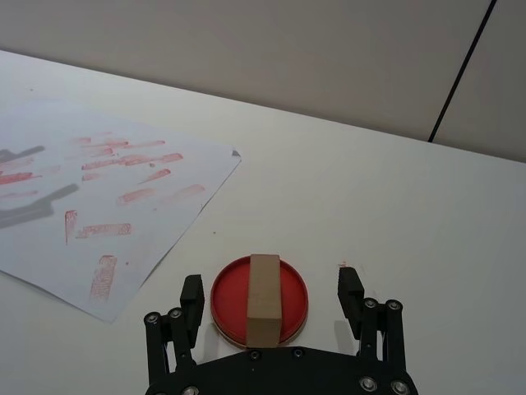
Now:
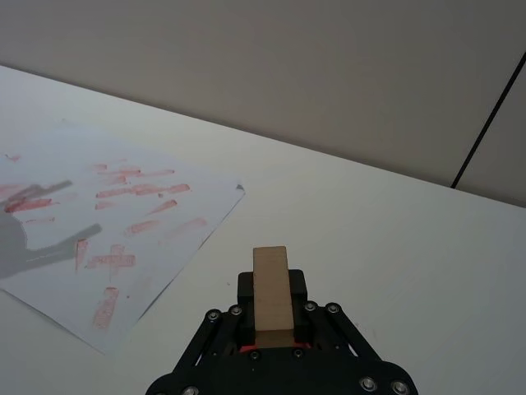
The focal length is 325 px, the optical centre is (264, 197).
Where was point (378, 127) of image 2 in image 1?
[355, 84]
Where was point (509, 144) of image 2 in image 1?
[479, 91]
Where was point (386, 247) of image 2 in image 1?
[368, 193]
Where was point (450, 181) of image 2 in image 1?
[428, 135]
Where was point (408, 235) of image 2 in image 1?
[389, 182]
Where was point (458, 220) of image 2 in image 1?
[435, 168]
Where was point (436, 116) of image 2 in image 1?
[411, 68]
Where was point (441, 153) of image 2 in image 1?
[417, 106]
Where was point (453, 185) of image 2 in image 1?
[430, 139]
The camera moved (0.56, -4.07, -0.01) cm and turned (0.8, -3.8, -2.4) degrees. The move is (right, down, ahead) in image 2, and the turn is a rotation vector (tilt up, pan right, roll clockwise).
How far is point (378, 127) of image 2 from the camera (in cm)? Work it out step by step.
In image 1: (355, 84)
Lens distortion: small
With the camera's turn undone = (355, 84) rotated by (-0.8, 3.8, 2.4) degrees = (383, 91)
Disparity in y = 91 - 127 = -36 px
Pixels from centre = 91 - 197 = -106 px
Depth = (focal length * move down - pixels from centre * move ahead) / disparity = (325 * (-4.07) - (-106) * (-0.01)) / (-36) = (-1322.75 - 1.06) / (-36) = -1323.81 / (-36) = 36.8 cm
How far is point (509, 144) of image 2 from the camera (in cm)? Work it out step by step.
In image 1: (479, 91)
Lens distortion: small
With the camera's turn undone = (479, 91) rotated by (-0.8, 3.8, 2.4) degrees = (515, 101)
Disparity in y = 101 - 144 = -43 px
Pixels from centre = 101 - 197 = -96 px
Depth = (focal length * move down - pixels from centre * move ahead) / disparity = (325 * (-4.07) - (-96) * (-0.01)) / (-43) = (-1322.75 - 0.96) / (-43) = -1323.71 / (-43) = 30.8 cm
